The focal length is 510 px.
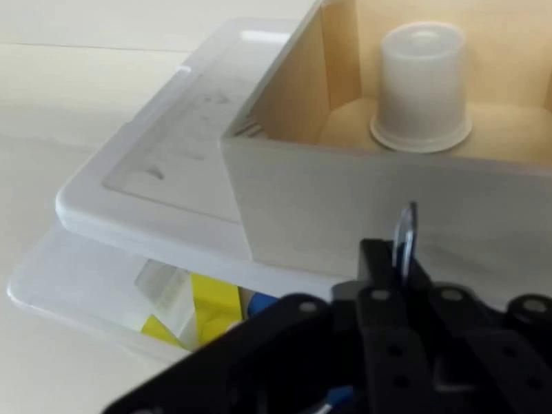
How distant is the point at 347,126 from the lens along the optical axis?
27.6 centimetres

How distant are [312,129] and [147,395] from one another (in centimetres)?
18.6

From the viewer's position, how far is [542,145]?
9.49 inches

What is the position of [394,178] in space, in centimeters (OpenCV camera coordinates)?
(3.8, -0.9, 16.0)

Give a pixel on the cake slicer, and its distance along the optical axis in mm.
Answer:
(406, 235), 148 mm

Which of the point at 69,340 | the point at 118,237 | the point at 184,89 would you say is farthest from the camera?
the point at 69,340

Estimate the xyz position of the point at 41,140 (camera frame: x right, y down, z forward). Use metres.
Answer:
(-0.244, -0.070, 0.538)

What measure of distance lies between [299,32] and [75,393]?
0.26 metres

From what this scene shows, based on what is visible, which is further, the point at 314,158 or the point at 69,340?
the point at 69,340

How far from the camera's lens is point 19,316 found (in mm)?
380

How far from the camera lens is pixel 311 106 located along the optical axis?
0.25 m

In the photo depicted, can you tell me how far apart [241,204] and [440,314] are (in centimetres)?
9.4

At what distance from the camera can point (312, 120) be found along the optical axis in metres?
0.26

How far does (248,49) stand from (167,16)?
0.863ft

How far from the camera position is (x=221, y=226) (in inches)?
9.20

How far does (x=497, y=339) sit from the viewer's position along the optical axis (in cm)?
9.9

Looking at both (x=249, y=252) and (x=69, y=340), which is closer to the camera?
(x=249, y=252)

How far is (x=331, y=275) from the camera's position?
0.656 feet
